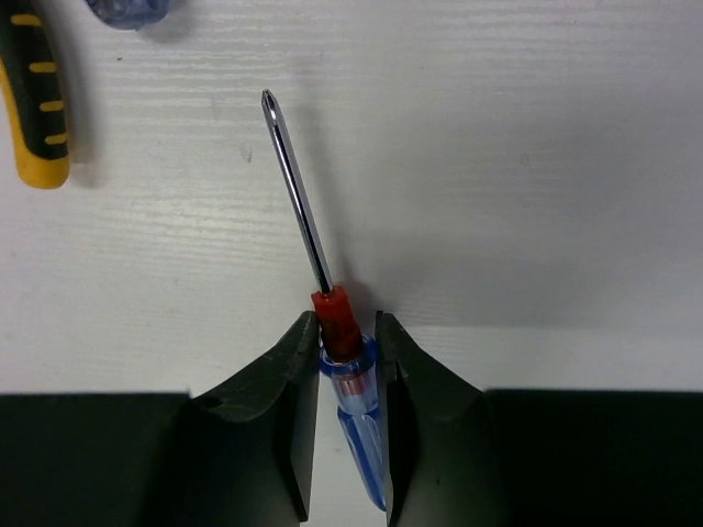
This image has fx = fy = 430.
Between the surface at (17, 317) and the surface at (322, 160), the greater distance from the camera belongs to the surface at (17, 317).
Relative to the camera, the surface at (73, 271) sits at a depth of 153 millimetres.
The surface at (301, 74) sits 117 millimetres from the camera.
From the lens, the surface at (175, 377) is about 174 millimetres away.
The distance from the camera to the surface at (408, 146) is 124 millimetres.
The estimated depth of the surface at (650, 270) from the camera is 138 millimetres.
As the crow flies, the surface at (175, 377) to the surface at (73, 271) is 56 millimetres.
